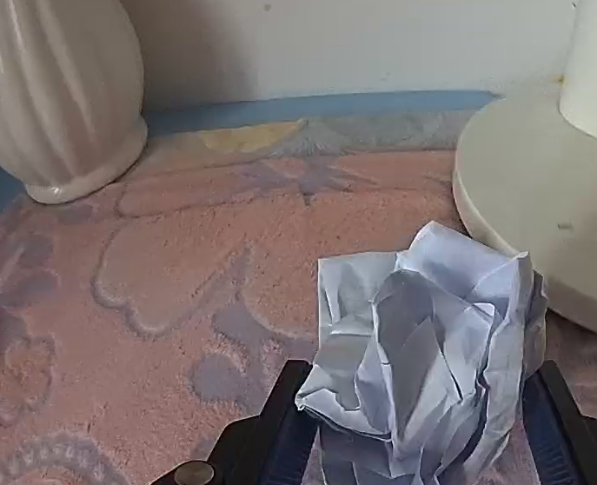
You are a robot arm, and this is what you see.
Which is nearer to us in this shot, the white ribbed vase at (40, 37) or the crumpled pale blue paper ball at (423, 352)?
Answer: The crumpled pale blue paper ball is the nearer one.
Which is closest to the camera between the pink patterned cloth at (74, 439) and the spot at (351, 176)?
Answer: The pink patterned cloth at (74, 439), I think.
Which of the two, the spot at (120, 386) or the spot at (376, 126), is further from the camera?
Answer: The farther one is the spot at (376, 126).
Is the spot at (421, 429) less than 18 centimeters out from the lens? Return a boolean.
Answer: true
Is the spot at (0, 25) or the spot at (381, 63) the nearer one?
Answer: The spot at (0, 25), by the look of it.
How much distance separates the camera from the spot at (89, 298) (centimeters)?
Answer: Its depth is about 18.5 centimeters.
